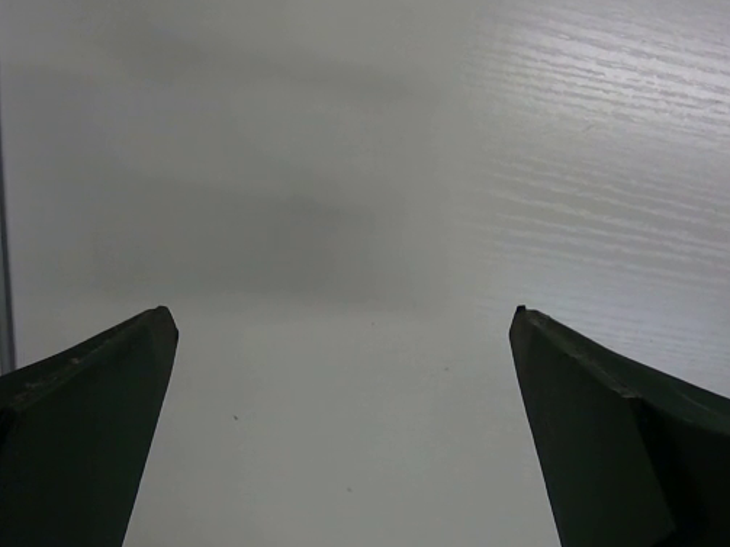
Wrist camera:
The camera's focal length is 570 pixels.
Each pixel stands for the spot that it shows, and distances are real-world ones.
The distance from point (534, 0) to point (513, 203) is 77 millimetres.
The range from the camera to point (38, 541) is 91 millimetres.
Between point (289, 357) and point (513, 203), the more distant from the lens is point (289, 357).
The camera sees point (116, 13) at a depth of 212 millimetres.
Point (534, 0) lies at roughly 202 millimetres from the camera.
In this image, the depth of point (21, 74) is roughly 223 millimetres.
